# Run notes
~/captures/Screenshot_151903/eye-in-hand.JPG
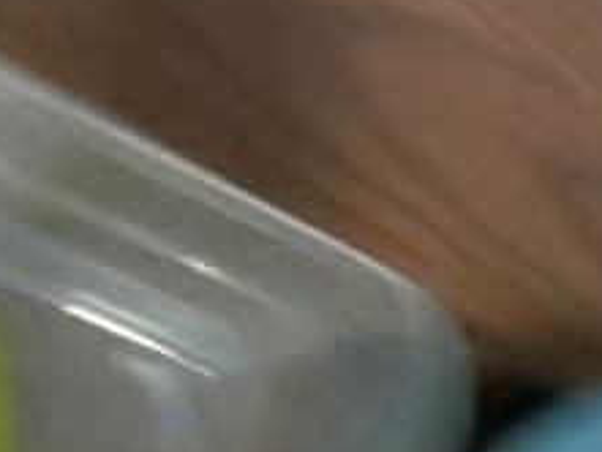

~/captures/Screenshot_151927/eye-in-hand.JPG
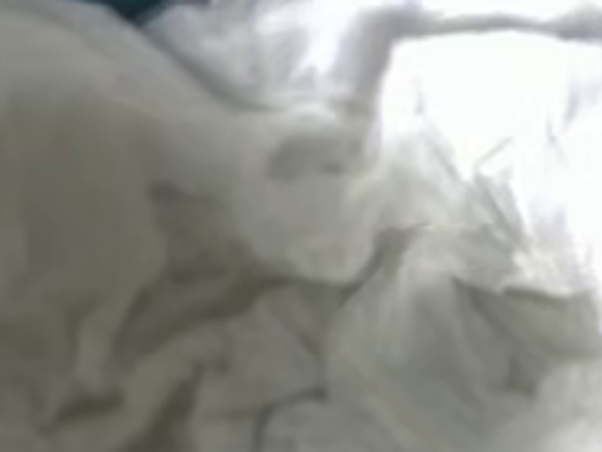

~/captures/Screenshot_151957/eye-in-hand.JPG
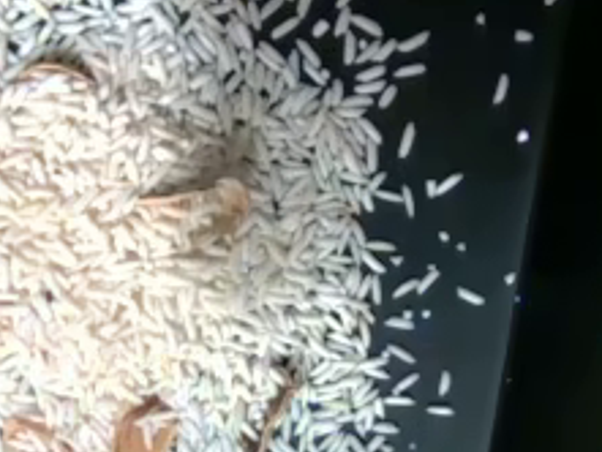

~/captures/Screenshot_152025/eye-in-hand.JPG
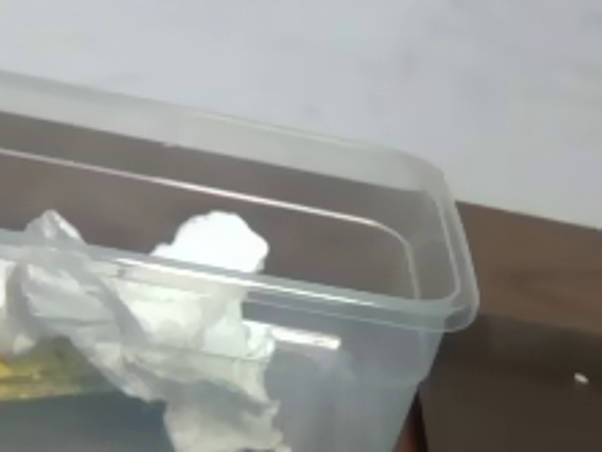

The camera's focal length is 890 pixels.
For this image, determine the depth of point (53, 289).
275 millimeters

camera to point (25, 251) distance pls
265 millimeters

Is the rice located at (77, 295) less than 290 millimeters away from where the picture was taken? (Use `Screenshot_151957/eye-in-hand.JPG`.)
yep

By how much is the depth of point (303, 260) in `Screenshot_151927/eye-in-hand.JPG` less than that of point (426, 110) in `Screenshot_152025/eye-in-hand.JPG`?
497 millimeters

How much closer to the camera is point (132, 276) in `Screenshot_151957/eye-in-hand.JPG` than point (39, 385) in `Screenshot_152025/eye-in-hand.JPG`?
115 millimeters

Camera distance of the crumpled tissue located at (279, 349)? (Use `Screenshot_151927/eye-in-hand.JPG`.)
91 millimeters

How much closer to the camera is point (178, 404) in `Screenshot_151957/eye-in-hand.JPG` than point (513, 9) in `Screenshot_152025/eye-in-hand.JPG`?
374 millimeters

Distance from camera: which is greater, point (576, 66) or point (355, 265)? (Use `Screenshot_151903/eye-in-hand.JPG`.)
point (576, 66)

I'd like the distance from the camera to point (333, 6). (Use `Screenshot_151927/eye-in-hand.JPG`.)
103 millimeters

